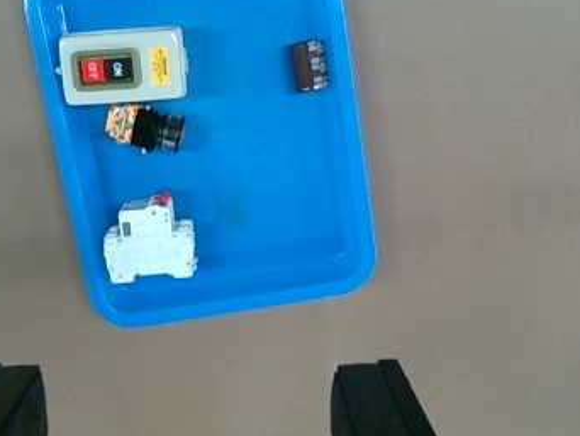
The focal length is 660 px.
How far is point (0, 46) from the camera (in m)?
0.578
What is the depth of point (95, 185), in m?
0.596
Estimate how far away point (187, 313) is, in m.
0.603
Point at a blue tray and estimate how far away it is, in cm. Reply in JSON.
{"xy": [268, 180], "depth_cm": 60.4}
